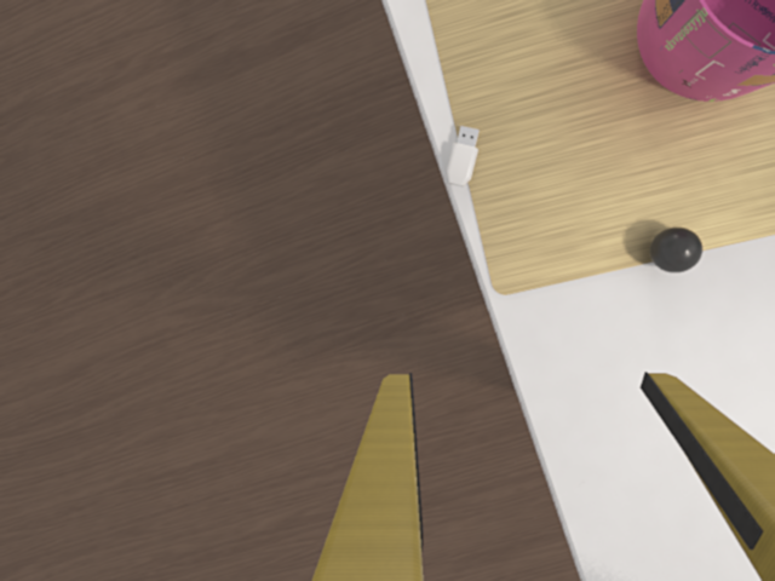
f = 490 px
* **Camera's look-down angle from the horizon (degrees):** 82 deg
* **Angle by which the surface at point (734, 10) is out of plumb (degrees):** 90 deg
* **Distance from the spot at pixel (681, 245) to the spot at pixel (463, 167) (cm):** 13.7 cm
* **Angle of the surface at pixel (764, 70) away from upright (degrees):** 4 deg
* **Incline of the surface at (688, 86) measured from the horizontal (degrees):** 84 deg
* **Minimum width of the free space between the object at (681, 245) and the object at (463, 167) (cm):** 11.8 cm
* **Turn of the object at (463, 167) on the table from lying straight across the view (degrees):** 76 deg
